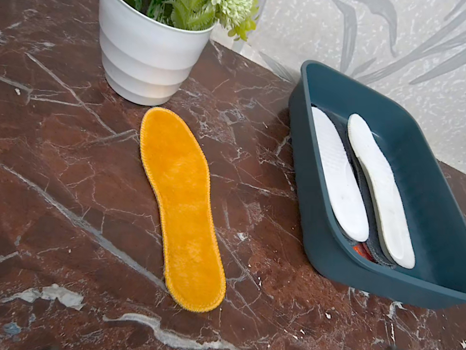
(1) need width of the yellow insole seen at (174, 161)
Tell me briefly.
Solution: Width-wise, the yellow insole seen at (174, 161) comes in at 0.057 m.
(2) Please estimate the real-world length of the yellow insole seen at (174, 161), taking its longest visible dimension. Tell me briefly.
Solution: The longest measurement of the yellow insole seen at (174, 161) is around 0.236 m.
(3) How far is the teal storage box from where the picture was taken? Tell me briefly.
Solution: From where the picture was taken, the teal storage box is about 0.330 m away.
